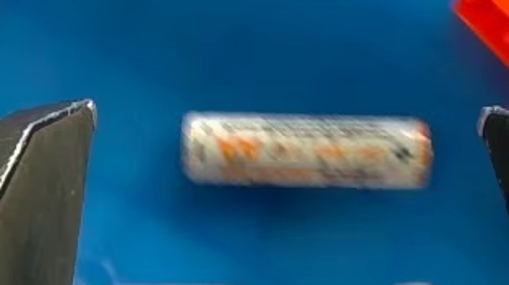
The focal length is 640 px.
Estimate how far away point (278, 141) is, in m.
0.126
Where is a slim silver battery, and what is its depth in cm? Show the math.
Position in the image: (229, 149)
Endpoints: (181, 147), (431, 154)
Size in the image = √((431 − 181)² + (154 − 147)²) = 250 px
Physical size ≈ 4.9 cm
Depth = focal length × physical size / size in the image = 640 × 4.9 / 250 = 12.5 cm
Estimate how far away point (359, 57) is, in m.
0.141
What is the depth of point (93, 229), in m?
0.135
